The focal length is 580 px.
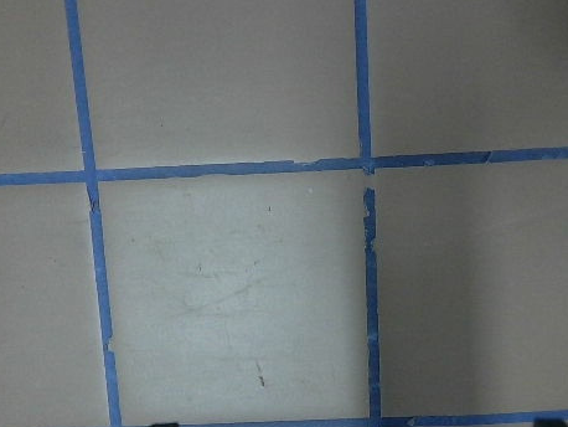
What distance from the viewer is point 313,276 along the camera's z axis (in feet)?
1.657

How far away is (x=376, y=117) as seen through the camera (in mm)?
484

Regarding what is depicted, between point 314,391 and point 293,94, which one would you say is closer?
point 293,94

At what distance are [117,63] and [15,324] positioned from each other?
25.0 centimetres

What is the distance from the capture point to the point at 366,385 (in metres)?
0.517

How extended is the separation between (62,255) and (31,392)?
135 millimetres

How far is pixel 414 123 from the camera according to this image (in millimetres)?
483

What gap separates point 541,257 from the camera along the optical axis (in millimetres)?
492

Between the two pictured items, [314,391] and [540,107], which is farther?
[314,391]

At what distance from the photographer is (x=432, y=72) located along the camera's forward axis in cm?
47.6

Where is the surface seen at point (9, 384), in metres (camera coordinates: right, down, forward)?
(-0.252, 0.157, 0.535)

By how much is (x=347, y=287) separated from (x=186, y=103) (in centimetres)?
21.0

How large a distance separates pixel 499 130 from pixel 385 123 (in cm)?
9.6

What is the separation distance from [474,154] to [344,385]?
0.235m

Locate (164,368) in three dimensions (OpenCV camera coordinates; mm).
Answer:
(-109, 141, 524)

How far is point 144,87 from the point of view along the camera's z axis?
1.610 feet

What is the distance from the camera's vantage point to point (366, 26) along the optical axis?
1.556 ft

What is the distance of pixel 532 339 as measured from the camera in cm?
50.3

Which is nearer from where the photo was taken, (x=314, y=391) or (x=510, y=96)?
(x=510, y=96)

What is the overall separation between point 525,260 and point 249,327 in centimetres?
25.0

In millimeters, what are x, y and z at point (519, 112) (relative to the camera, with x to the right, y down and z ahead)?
(197, -85, 477)
